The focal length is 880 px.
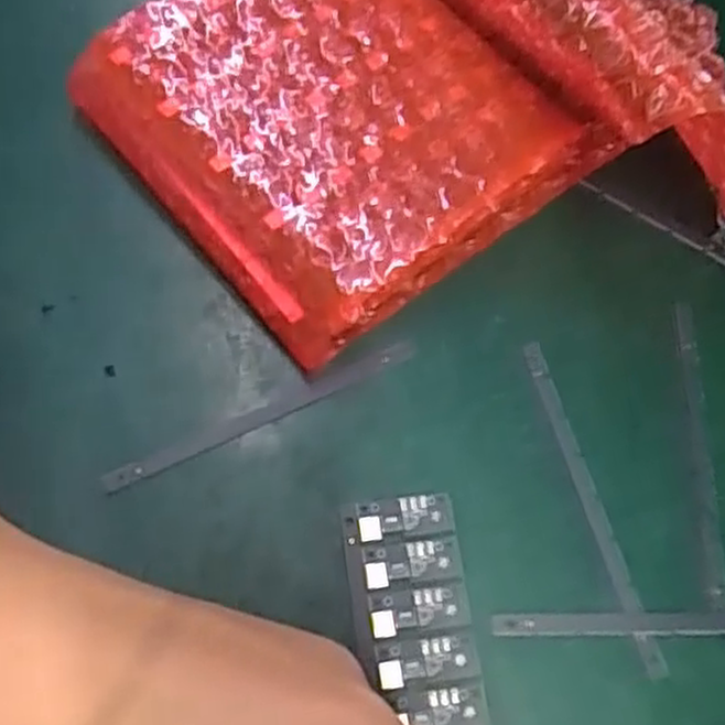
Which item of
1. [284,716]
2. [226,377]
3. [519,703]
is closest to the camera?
[284,716]

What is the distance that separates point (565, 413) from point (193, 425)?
0.349 ft

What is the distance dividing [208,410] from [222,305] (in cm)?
3.3

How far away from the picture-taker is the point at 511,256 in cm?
27.3

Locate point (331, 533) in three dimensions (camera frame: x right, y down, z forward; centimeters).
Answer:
(-0.8, 4.6, 23.7)

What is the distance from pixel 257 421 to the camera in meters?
0.25

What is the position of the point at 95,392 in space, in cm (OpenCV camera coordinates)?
(-7.5, 0.8, 24.6)

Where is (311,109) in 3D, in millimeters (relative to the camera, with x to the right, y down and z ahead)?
(-15, -75, 257)

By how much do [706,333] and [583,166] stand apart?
65 mm

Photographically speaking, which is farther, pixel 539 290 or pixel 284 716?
pixel 539 290

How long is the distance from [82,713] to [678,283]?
0.21m

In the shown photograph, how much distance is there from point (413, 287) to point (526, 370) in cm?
4.1

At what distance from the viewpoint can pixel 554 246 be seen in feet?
0.90

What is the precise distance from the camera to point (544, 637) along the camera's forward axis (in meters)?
0.23

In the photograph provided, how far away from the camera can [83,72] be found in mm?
268

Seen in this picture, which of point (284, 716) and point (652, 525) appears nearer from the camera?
point (284, 716)

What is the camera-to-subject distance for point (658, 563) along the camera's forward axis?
0.789 ft

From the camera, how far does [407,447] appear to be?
0.812ft

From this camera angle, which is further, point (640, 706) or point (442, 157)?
point (442, 157)

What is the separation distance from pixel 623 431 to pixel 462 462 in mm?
48

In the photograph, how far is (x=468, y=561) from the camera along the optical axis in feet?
0.78

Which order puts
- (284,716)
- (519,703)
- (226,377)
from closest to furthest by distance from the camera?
(284,716) < (519,703) < (226,377)

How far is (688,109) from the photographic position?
8.43 inches
